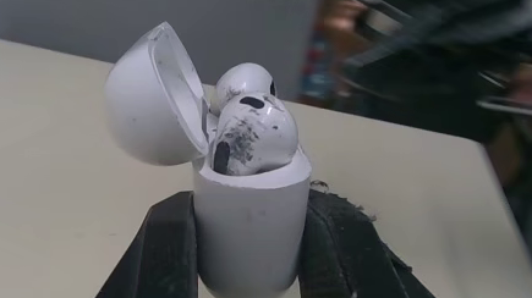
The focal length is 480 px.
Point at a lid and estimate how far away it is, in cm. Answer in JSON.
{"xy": [155, 105], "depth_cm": 7.4}
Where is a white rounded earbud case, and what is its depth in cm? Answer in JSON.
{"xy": [248, 215], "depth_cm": 7.5}
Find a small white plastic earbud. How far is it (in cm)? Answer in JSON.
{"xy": [257, 137], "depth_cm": 7.6}
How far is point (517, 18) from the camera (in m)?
0.162
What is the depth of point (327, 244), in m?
0.072
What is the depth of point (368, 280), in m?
0.065
